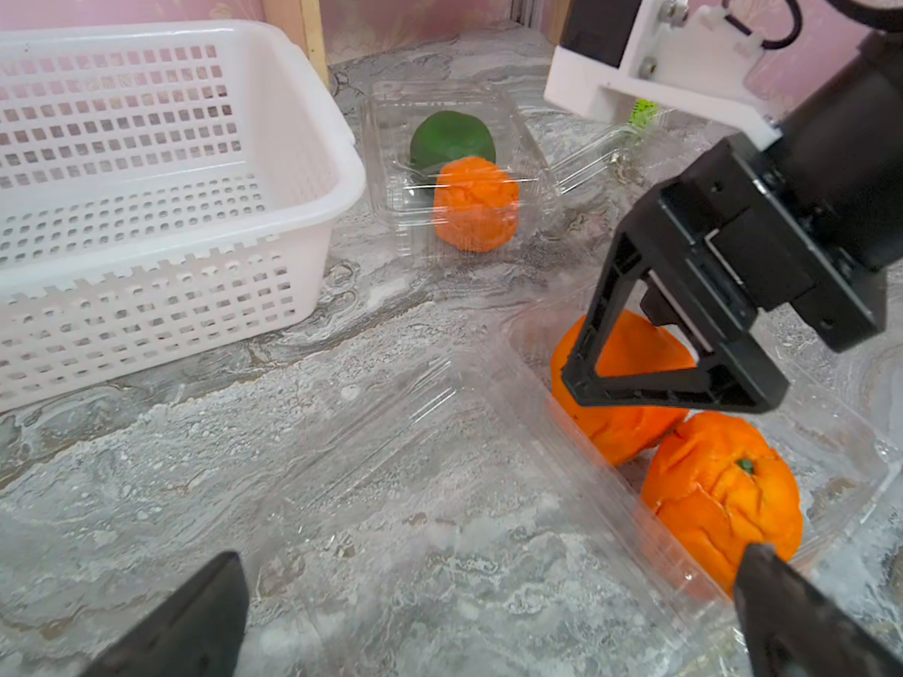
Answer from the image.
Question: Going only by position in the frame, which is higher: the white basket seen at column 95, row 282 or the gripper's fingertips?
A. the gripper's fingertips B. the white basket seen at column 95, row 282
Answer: B. the white basket seen at column 95, row 282

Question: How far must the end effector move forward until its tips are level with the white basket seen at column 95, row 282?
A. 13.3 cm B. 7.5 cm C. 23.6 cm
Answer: A. 13.3 cm

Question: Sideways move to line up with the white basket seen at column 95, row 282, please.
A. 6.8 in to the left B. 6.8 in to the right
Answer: A. 6.8 in to the left

